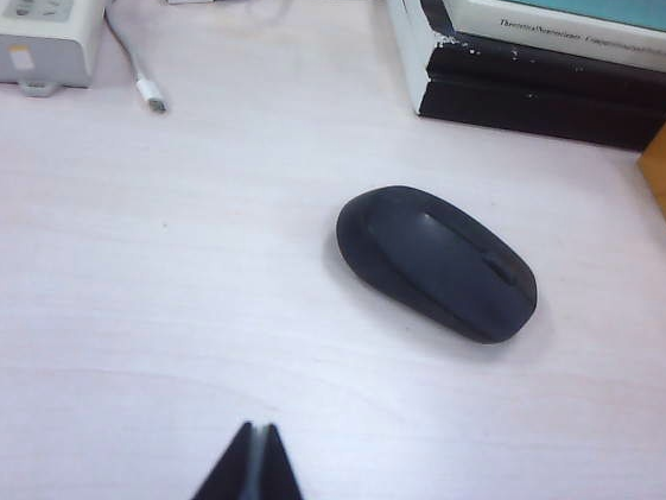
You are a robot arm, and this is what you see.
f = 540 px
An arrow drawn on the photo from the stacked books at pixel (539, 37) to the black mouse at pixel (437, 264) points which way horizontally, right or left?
left
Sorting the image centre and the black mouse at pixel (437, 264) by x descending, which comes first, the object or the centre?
the object
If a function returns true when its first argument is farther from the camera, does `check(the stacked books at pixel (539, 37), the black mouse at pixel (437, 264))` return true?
yes
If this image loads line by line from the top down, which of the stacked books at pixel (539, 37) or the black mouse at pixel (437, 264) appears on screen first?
the stacked books
